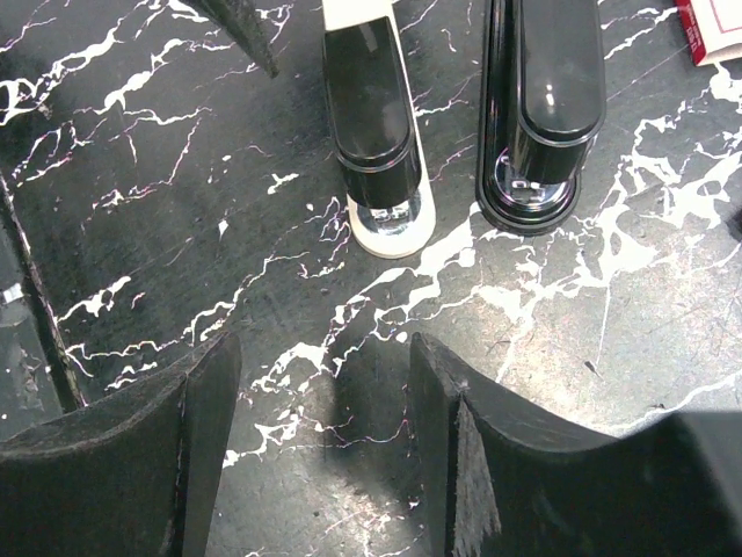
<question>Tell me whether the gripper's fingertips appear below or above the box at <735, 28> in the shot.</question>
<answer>The gripper's fingertips appear below the box at <735, 28> in the shot.</answer>
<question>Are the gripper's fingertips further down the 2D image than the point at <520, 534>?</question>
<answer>No.</answer>
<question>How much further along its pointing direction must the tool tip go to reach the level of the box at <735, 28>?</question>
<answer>Roughly 121 mm ahead of the tips.</answer>
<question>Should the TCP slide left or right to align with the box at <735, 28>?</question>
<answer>Right, no doubt.</answer>
